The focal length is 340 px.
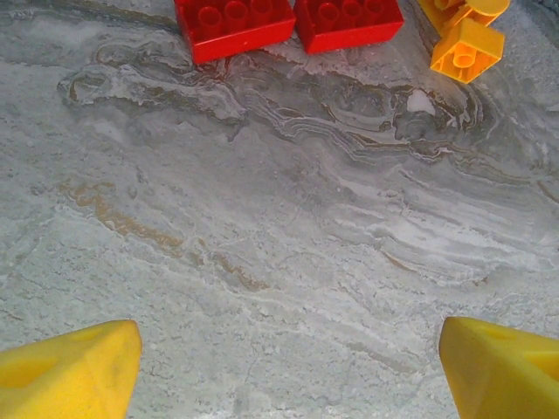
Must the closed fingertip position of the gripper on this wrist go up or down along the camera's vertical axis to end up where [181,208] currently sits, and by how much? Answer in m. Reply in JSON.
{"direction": "up", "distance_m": 0.036}

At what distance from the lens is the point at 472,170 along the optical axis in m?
0.237

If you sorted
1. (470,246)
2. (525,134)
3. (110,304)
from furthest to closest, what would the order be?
(525,134) → (470,246) → (110,304)

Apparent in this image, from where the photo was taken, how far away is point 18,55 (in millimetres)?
190

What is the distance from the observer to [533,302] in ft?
0.753

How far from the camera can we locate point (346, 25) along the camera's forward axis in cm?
21.4

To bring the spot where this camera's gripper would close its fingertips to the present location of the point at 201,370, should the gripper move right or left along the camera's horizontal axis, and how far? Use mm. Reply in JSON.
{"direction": "left", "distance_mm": 45}

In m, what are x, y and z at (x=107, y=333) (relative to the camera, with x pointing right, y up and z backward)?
(-0.042, -0.029, -0.081)

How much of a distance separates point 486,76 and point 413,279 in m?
0.165

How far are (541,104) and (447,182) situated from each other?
11.0 centimetres

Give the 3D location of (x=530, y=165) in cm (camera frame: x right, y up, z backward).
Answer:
(18.1, 3.3, -24.8)

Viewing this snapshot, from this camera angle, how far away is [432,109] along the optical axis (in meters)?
0.239

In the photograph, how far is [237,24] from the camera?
19.6 cm

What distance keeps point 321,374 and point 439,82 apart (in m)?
0.212

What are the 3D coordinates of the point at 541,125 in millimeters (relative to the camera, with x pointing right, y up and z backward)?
(195, 64, -256)

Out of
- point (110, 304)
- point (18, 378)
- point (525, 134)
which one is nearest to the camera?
point (18, 378)

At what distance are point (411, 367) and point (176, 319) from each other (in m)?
0.141

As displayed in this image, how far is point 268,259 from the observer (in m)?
0.199

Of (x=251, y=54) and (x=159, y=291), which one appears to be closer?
(x=159, y=291)

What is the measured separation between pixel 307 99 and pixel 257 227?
0.292 feet

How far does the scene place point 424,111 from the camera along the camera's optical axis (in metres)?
0.237

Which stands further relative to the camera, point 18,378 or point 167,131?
point 167,131

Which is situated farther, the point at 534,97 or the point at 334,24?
the point at 534,97

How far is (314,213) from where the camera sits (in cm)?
20.9

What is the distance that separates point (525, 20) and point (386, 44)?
128mm

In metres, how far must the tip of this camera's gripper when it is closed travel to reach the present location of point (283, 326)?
0.106

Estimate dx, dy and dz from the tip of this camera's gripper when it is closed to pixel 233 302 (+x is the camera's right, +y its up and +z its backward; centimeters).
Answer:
(-2.9, -1.7, -9.8)
